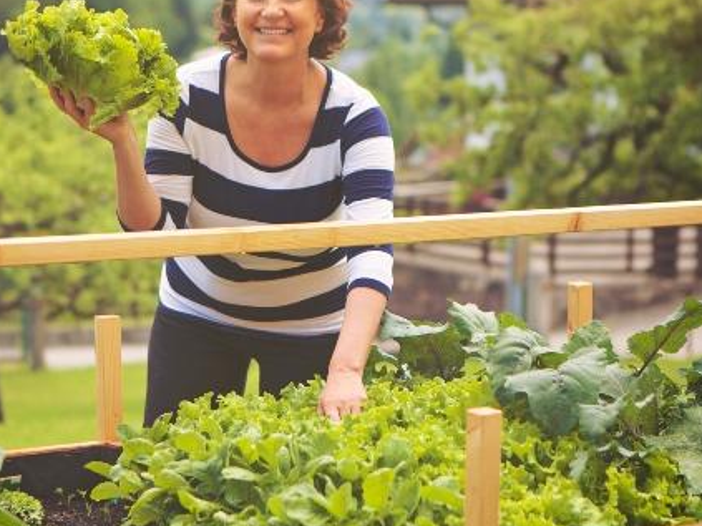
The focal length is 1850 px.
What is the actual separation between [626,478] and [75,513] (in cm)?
125

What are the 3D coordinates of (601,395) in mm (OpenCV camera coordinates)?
(563, 298, 4167)

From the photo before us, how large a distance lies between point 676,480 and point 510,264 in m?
14.0

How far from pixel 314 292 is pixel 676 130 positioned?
9729 millimetres

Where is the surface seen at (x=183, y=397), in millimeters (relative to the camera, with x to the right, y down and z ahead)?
(-437, 351, 4811)

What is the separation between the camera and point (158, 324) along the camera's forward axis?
15.9ft

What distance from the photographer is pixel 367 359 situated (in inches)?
186

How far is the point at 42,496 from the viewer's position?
433 cm

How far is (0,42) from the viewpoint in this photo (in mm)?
29267

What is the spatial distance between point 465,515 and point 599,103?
12.0 meters

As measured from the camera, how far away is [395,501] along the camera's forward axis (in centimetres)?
354

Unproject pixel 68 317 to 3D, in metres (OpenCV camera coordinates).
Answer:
(-2.34, 0.45, 15.28)

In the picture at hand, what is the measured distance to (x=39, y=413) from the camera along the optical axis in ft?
51.4

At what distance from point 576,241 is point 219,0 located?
19321 mm

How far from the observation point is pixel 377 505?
3.47 meters

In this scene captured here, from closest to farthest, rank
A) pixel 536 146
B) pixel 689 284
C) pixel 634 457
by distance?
pixel 634 457, pixel 536 146, pixel 689 284

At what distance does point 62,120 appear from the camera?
53.1 feet

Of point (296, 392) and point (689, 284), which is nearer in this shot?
point (296, 392)

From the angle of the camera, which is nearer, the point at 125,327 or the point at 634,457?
the point at 634,457

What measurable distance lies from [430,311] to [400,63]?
66.9ft

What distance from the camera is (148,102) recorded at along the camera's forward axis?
4304 millimetres

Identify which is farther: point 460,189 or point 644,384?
point 460,189

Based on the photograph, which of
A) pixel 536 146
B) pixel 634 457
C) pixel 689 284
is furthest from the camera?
pixel 689 284
